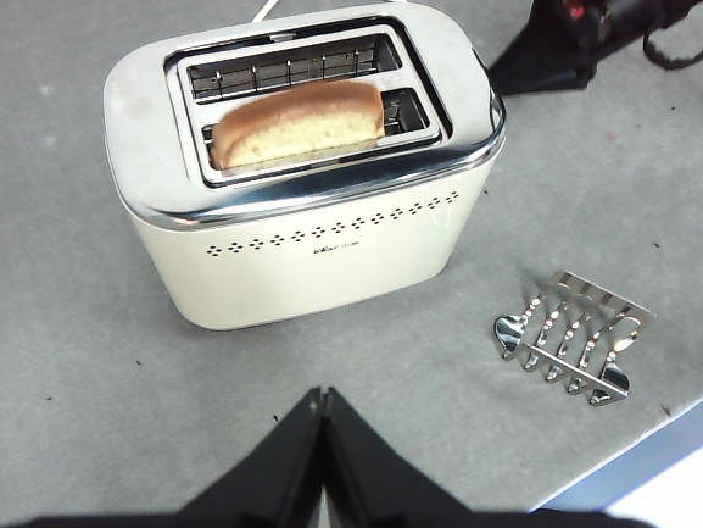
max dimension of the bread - 4.0 inches
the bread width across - 1.4 inches
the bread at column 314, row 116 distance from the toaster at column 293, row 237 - 2.8 inches
